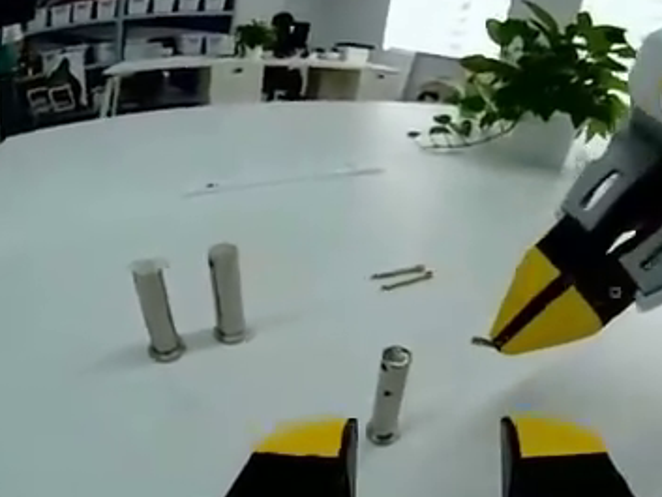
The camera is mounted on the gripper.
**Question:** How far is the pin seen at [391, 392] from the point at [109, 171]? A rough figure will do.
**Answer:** 21 inches.

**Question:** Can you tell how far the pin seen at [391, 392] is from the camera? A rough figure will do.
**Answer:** 7 inches.

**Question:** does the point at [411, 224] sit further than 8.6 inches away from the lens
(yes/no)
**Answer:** Yes.

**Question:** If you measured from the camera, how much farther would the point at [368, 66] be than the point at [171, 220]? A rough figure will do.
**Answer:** 110 inches.

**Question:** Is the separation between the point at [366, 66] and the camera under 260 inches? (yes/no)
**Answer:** Yes.

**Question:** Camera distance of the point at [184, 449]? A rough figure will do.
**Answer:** 7 inches.

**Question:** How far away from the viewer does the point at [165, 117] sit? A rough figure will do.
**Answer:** 34 inches.

